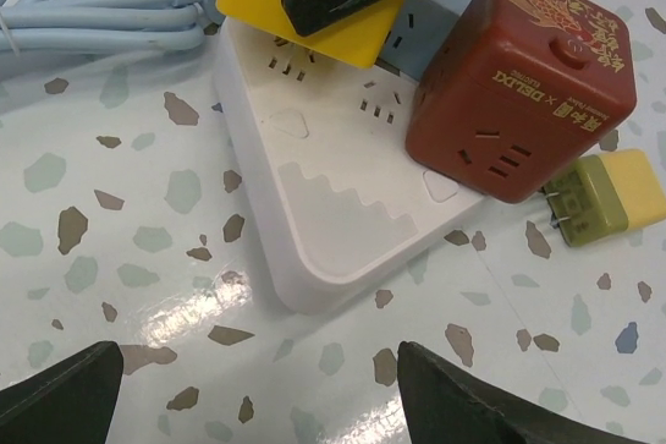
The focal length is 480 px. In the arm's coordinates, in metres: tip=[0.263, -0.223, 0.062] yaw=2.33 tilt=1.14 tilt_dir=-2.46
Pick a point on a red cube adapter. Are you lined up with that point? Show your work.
Red cube adapter: pixel (529, 80)
Where the gripper would land, going straight down: (242, 368)
Gap right in the picture: about 0.081 m
Gap up in the picture: about 0.082 m
Picture right, in the arm's axes = (cos(yaw), sin(yaw)) = (cos(2.33), sin(2.33)) = (-0.688, 0.725)
Picture up, in the arm's axes = (-sin(yaw), cos(yaw)) = (-0.725, -0.688)
Move = gap right * picture right + gap up * picture up = 0.081 * (-0.688, 0.725) + 0.082 * (-0.725, -0.688) = (-0.115, 0.002) m
Target = tip + move = (0.263, -0.223) + (-0.115, 0.002) = (0.148, -0.221) m
Distance to move = sqrt((-0.115)^2 + 0.002^2) = 0.115 m
Lined up (within 0.02 m)? 0.115 >= 0.02, so no
